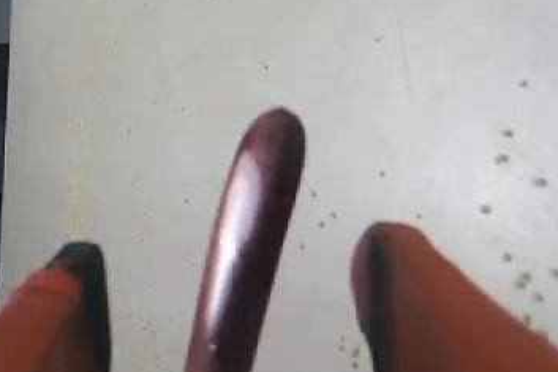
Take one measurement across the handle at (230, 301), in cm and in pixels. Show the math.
Physical span ≈ 1.1 cm
Opposite edges: (199, 294), (265, 310)
Span in pixels = sqrt((265 - 199)^2 + (310 - 294)^2) = 68 px
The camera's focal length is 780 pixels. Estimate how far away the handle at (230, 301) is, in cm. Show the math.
Depth = focal length * physical span / span in pixels = 780 * 1.1 / 68 = 12.6 cm
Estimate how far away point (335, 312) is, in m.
0.209
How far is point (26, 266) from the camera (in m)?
0.726
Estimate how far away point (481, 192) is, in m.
0.158
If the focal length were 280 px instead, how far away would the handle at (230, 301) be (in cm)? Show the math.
Depth = focal length * physical span / span in pixels = 280 * 1.1 / 68 = 4.5 cm
